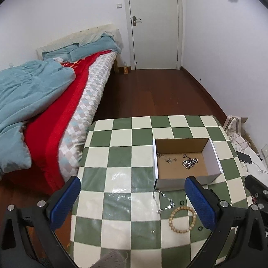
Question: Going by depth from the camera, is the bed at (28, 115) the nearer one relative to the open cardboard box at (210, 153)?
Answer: no

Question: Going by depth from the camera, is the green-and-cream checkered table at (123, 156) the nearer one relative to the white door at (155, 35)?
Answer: yes

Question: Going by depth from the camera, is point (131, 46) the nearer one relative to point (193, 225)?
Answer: no

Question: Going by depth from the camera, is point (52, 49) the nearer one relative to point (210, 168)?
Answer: no

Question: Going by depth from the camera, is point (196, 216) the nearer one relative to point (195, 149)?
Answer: yes

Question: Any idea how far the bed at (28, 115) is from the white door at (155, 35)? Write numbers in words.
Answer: two hundred eighteen centimetres

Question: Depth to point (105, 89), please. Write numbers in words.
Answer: one hundred sixty-eight centimetres

